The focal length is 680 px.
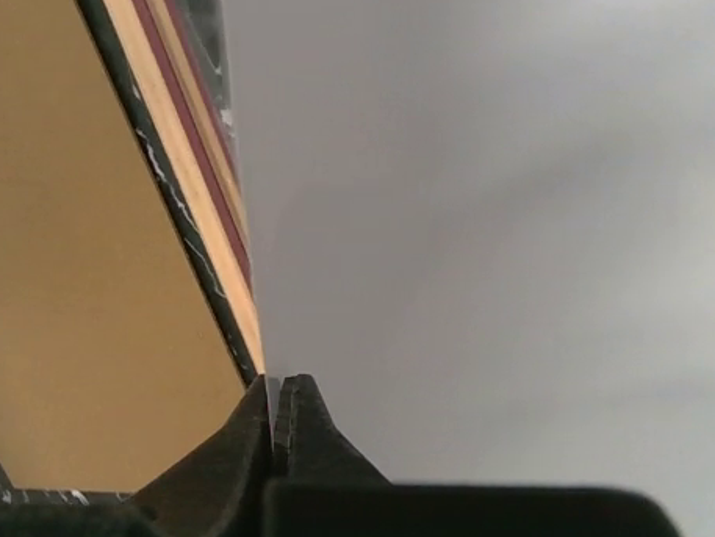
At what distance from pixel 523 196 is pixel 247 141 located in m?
0.111

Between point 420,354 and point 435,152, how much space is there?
83mm

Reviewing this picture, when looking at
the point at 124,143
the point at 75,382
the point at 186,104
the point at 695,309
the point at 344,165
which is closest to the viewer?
the point at 695,309

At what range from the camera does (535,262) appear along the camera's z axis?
24.8cm

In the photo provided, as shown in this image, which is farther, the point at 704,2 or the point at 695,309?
the point at 695,309

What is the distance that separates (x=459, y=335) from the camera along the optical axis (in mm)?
269

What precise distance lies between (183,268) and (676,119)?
237 millimetres

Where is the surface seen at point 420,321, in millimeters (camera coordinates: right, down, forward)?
(24, 22, 273)

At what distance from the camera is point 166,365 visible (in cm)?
38.7

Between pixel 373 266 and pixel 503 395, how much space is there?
73mm

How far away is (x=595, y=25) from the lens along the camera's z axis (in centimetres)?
21.6

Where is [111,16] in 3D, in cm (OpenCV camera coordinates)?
(-10.5, -10.7, 29.0)

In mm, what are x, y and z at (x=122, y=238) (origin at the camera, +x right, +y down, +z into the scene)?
(-128, -16, 363)

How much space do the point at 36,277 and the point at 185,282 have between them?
124 millimetres

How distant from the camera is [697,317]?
236 mm

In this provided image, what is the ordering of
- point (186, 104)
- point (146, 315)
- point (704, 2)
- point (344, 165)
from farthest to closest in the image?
point (146, 315) → point (186, 104) → point (344, 165) → point (704, 2)

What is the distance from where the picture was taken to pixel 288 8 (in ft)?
0.827

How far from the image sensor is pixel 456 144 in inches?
9.56

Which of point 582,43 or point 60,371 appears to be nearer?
point 582,43

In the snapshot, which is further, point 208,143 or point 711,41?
point 208,143

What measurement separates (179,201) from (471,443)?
18.4cm

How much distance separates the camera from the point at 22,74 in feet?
1.147

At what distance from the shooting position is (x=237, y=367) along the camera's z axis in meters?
0.363
